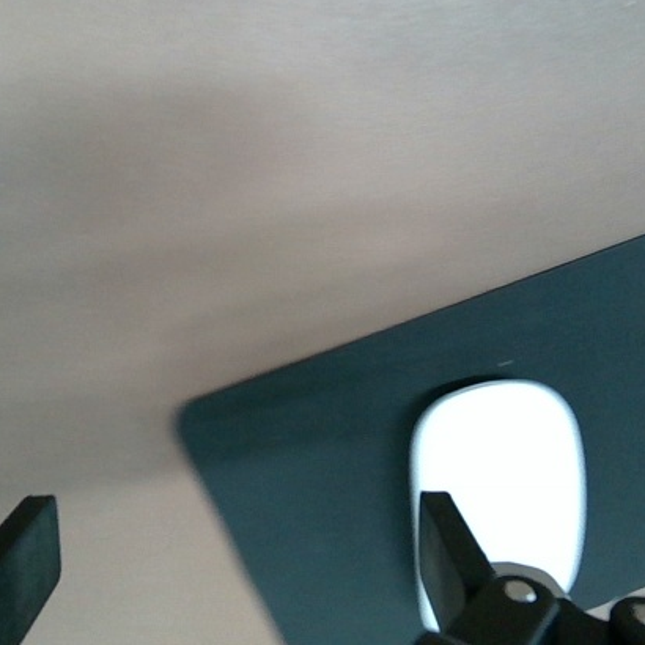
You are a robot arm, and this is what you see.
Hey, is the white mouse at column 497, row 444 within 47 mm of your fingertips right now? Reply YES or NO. NO
